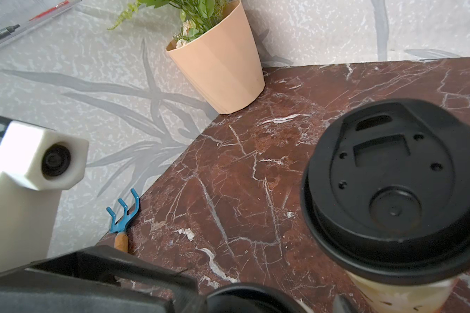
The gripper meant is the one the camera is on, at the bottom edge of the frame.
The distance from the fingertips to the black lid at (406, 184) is 2.9 inches.
